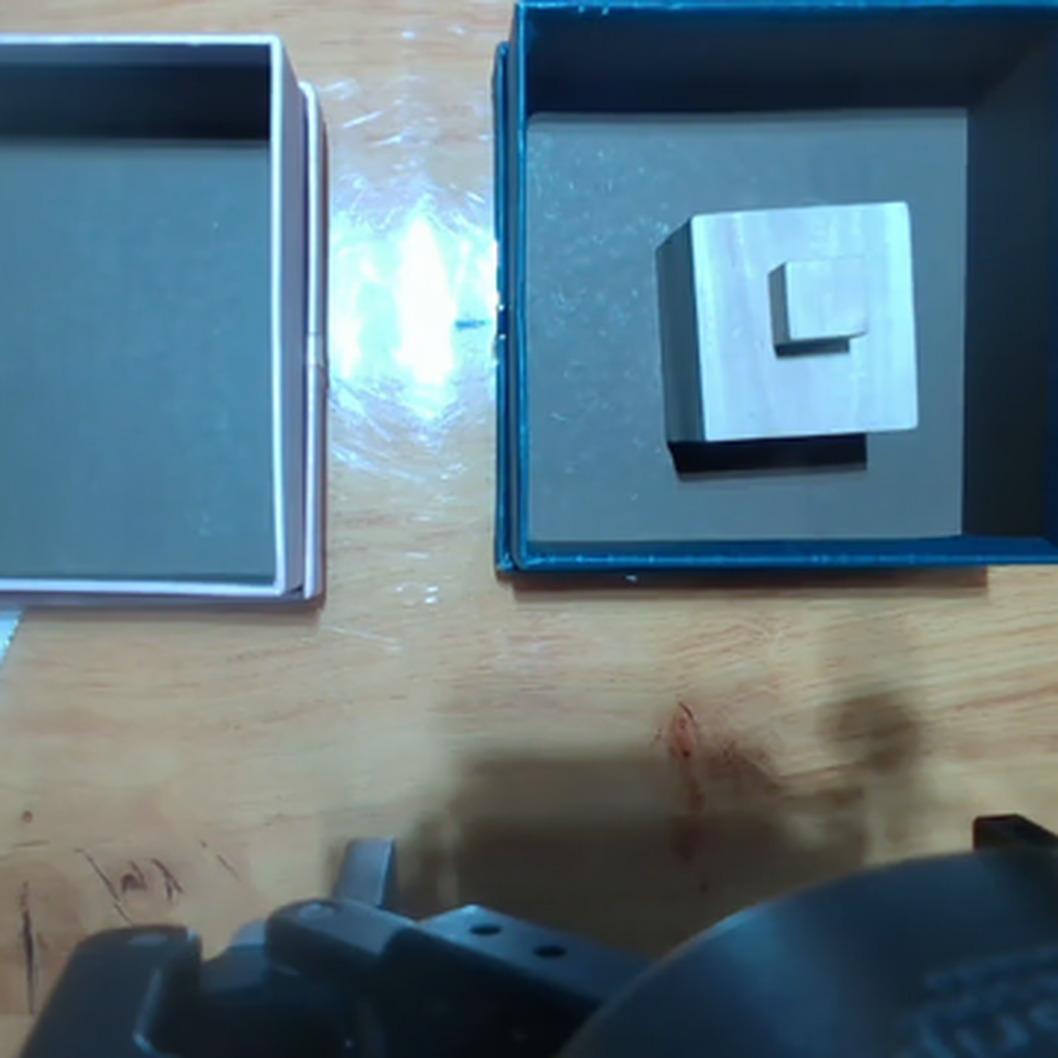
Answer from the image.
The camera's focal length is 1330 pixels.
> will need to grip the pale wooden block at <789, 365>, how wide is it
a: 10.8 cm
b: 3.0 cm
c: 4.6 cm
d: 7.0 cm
d
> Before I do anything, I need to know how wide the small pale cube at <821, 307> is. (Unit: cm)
2.3 cm.
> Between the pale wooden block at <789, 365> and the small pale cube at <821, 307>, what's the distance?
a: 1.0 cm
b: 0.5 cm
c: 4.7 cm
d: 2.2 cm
d
